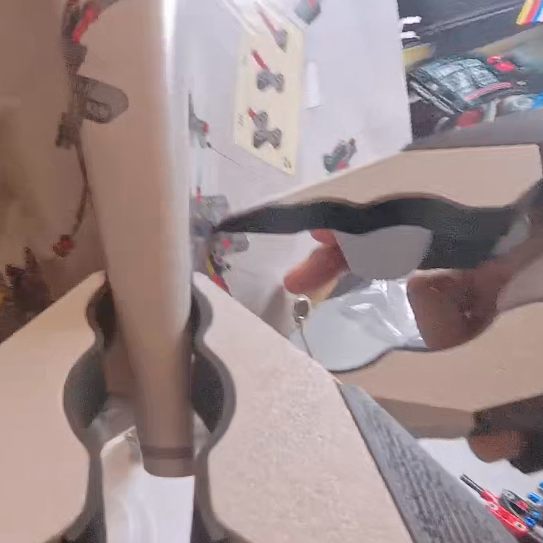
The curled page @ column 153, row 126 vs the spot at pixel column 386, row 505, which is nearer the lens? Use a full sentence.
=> Comparing the curled page @ column 153, row 126 and the spot at pixel column 386, row 505, the smaller distance from the camera belongs to the spot at pixel column 386, row 505.
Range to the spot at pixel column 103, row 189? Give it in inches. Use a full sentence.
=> The estimated depth of the spot at pixel column 103, row 189 from the camera is 4.3 in.
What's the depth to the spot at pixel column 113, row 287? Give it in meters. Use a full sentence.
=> In this image, the depth of the spot at pixel column 113, row 287 is roughly 0.114 m.
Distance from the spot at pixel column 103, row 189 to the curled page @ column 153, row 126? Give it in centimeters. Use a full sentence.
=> From the curled page @ column 153, row 126 to the spot at pixel column 103, row 189 it is 1.6 cm.
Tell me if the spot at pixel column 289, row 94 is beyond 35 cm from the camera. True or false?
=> False
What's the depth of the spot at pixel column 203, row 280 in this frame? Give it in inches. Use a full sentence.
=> The range from the camera to the spot at pixel column 203, row 280 is 4.9 in.
